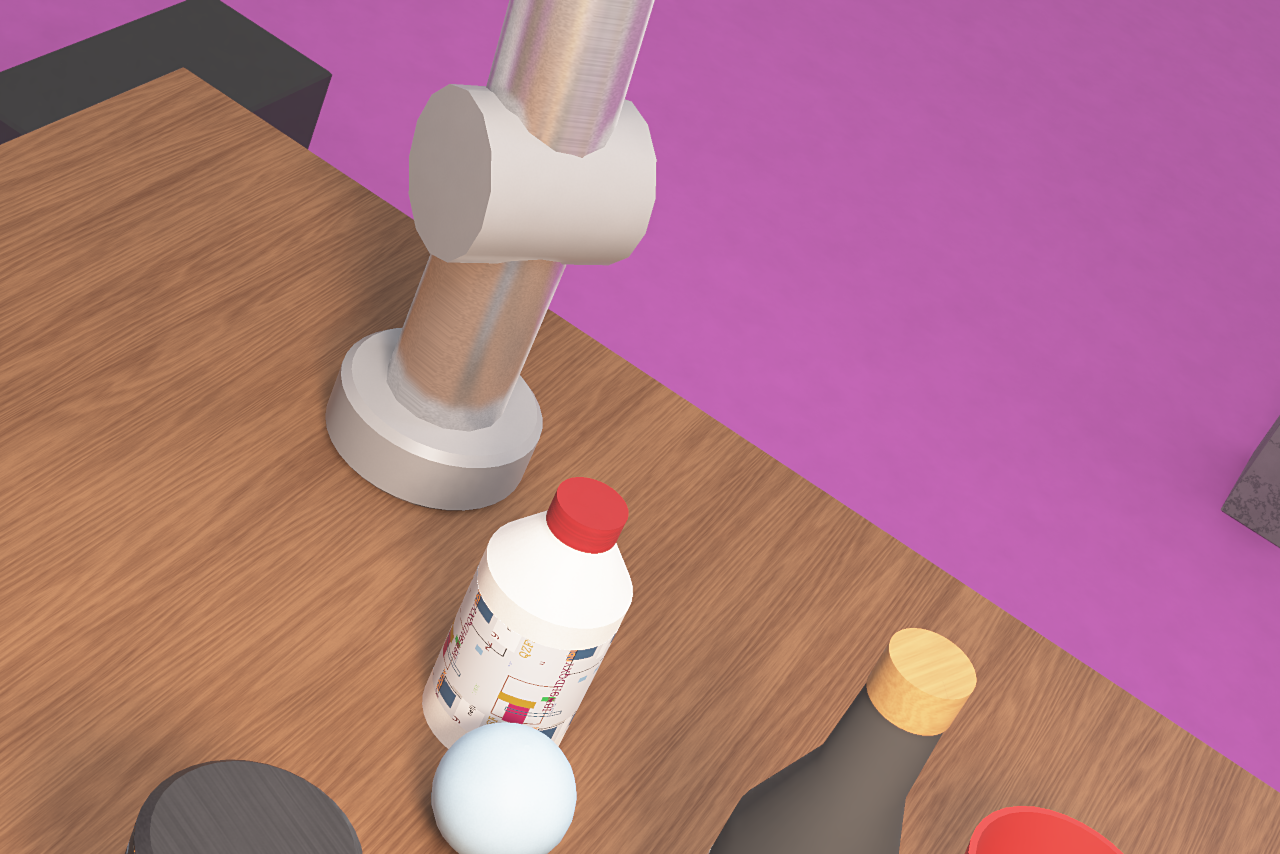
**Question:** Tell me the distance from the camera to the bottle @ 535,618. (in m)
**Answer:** 0.85 metres

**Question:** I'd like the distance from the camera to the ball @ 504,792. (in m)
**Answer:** 0.82 metres

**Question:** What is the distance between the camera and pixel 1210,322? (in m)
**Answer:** 3.49 metres

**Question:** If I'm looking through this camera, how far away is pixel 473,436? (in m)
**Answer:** 1.00 metres

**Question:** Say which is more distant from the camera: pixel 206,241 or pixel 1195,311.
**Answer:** Pixel 1195,311

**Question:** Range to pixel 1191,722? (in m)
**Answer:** 2.66 metres

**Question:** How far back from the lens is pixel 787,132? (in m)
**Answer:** 3.46 metres

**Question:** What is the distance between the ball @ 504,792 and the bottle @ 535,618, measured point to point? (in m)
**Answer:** 0.07 metres

